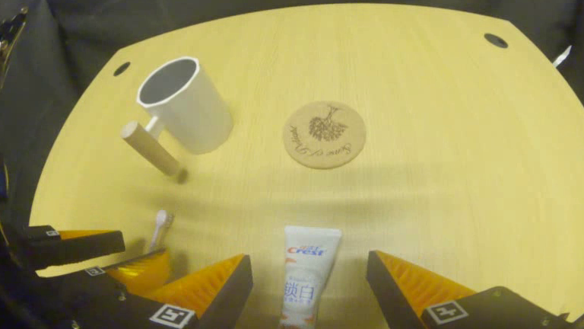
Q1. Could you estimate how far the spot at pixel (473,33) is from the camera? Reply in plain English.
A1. Somewhere near 0.30 m.

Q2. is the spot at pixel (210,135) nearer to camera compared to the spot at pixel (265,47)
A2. Yes

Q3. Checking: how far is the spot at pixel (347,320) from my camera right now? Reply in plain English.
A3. That's 0.16 m.

